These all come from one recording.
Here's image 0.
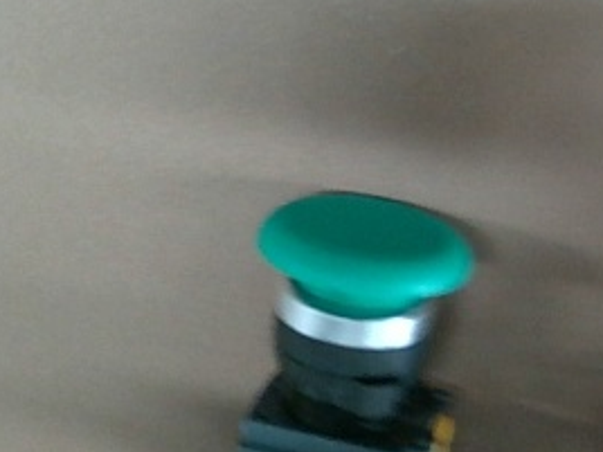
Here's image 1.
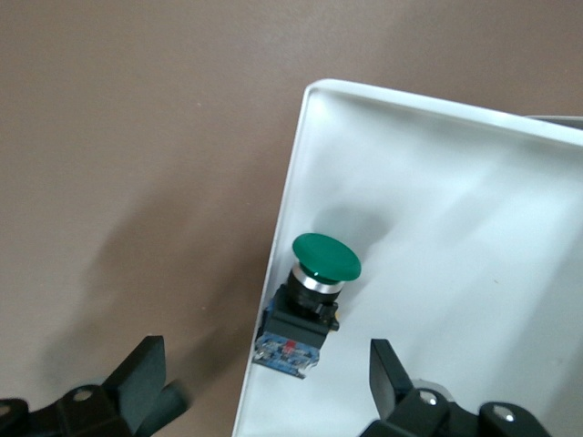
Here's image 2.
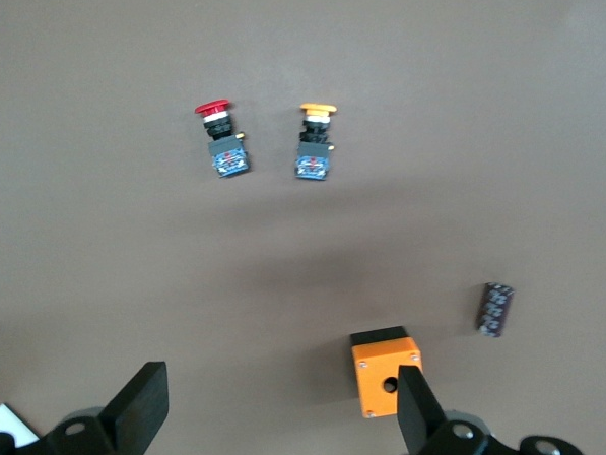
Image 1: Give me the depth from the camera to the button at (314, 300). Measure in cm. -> around 19.8 centimeters
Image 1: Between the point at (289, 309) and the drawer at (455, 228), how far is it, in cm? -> around 10.5 centimeters
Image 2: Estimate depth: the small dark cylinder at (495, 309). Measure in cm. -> around 46.9 centimeters
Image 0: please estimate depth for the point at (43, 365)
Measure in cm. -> around 21.3 centimeters
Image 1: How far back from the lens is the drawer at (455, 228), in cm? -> around 19.7 centimeters
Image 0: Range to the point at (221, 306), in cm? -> around 19.6 centimeters
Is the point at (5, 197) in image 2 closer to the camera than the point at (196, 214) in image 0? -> no
